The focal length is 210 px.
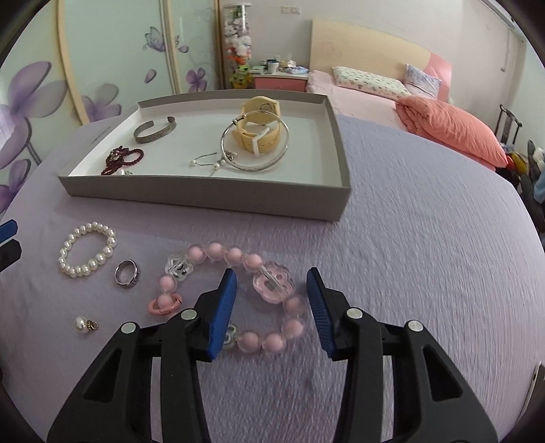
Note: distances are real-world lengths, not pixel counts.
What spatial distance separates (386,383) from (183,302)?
0.449 feet

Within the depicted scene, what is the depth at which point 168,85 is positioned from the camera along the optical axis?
1.074 metres

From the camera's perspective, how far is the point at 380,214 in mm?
163

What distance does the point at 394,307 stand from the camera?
0.374 ft

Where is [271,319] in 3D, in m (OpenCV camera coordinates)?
(0.000, 0.057, 0.113)

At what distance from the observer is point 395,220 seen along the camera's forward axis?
6.25 inches

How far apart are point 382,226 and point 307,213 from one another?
6.5 centimetres

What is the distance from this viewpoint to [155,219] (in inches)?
6.17

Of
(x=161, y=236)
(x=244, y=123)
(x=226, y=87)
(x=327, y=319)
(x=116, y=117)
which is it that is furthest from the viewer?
(x=226, y=87)

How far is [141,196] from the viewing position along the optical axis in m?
0.159

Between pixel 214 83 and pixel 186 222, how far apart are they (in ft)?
6.846

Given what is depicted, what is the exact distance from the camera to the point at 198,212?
161 mm

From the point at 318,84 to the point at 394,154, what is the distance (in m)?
1.450

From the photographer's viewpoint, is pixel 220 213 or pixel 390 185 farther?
pixel 390 185

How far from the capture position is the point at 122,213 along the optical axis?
0.528ft

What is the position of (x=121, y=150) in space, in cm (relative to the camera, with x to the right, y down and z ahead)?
(-20.6, -9.7, 22.0)

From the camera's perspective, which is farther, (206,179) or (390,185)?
(390,185)
